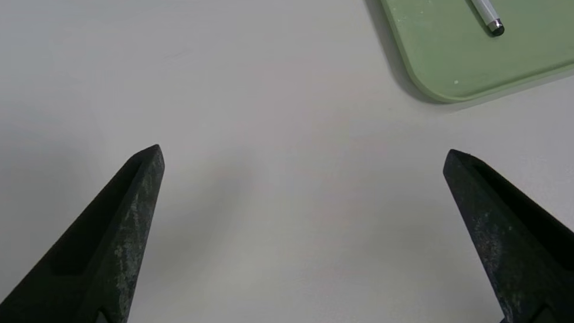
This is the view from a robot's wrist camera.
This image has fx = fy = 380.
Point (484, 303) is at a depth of 0.251 m.
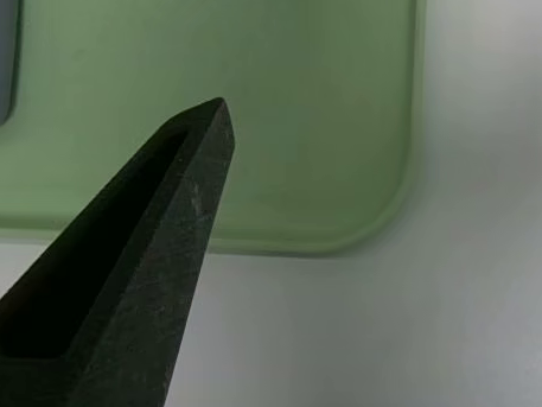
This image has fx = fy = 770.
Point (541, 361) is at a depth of 0.242 m.
